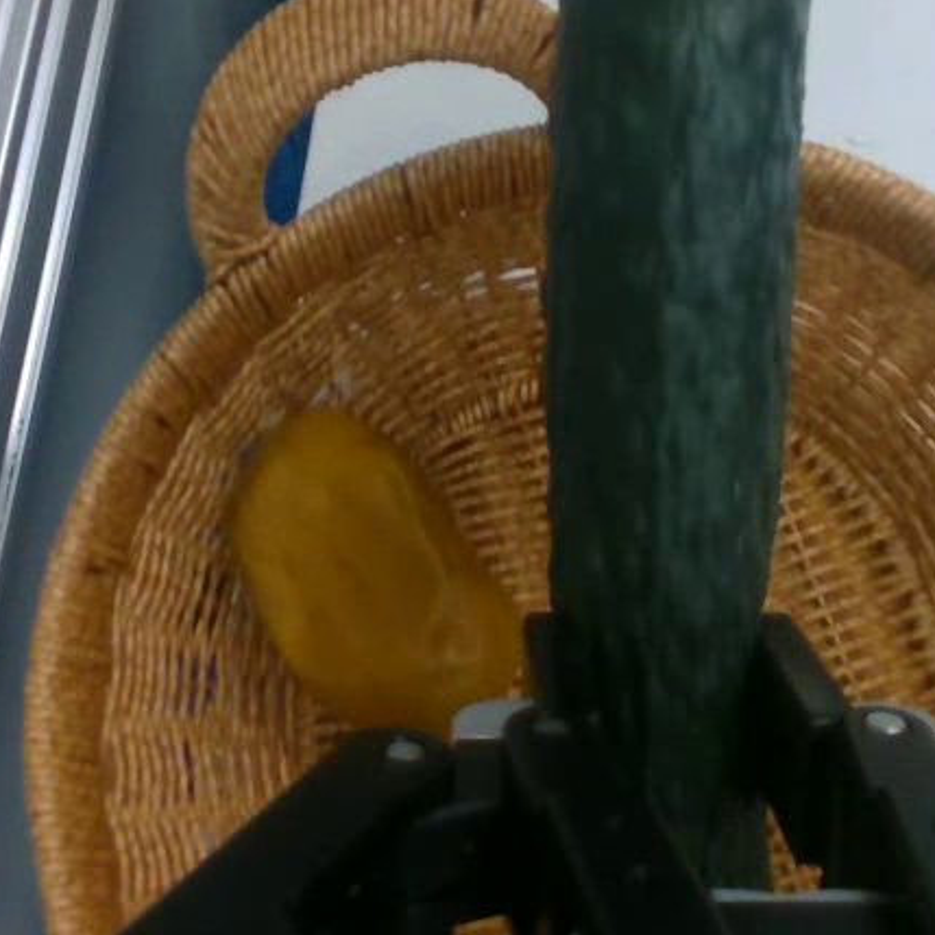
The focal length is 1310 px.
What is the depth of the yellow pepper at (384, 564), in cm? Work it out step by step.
Real size ≈ 5.7 cm
Edge pixels: (274, 647), (450, 515)
Size in the image = √((450 - 274)² + (647 - 515)²) = 220 px
Depth = focal length × real size / size in the image = 1310 × 5.7 / 220 = 33.9 cm
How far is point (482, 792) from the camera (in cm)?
13.7
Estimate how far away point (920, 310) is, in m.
0.309
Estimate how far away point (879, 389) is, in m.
0.326
